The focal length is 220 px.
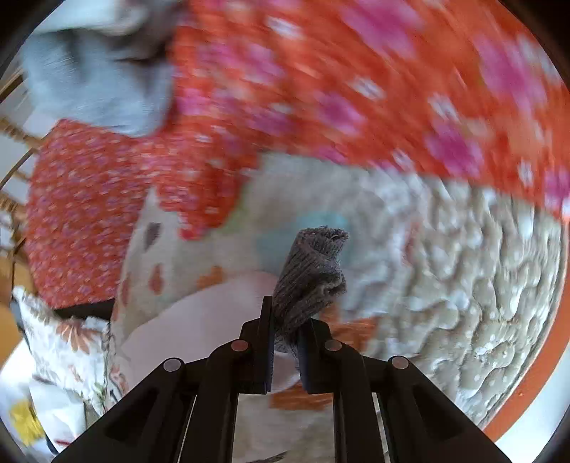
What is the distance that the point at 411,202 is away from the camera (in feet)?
0.451

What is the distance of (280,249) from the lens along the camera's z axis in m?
0.196

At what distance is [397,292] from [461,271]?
46 millimetres

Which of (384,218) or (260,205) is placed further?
(260,205)

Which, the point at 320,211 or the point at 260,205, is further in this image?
the point at 260,205

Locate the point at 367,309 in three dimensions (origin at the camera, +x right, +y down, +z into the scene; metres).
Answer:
(0.057, 0.042, 0.133)

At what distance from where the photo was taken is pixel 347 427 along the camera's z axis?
0.040 meters

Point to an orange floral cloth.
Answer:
(320, 78)

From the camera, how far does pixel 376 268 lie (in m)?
0.140

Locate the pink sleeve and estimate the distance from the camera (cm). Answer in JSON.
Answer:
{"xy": [200, 320], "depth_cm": 23.5}

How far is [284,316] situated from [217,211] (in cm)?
19.5

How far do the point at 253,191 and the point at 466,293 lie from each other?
0.215 m

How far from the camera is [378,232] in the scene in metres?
0.147

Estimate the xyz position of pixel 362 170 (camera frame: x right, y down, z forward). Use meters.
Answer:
(0.068, -0.062, 0.168)

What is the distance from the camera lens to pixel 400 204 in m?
0.143

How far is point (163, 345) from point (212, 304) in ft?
0.462

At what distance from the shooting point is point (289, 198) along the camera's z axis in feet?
0.679

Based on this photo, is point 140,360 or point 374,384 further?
point 140,360

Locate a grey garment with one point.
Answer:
(96, 78)

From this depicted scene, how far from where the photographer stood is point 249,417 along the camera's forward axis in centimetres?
15.1
